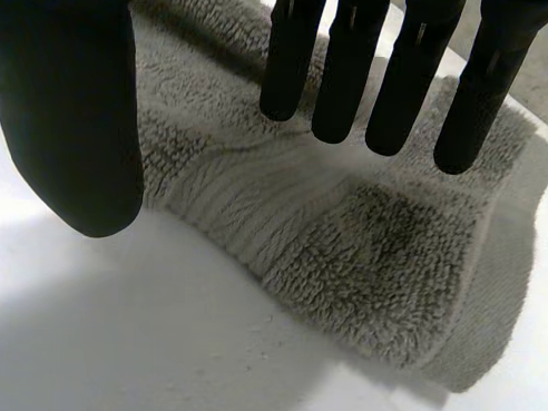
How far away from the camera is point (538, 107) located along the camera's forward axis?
54.8 cm

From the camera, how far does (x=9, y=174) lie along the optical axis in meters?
0.163

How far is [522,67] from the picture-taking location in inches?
21.65

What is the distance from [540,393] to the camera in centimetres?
17.5

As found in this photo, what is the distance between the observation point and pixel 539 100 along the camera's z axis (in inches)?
21.52

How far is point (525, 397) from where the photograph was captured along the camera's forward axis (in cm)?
17.1
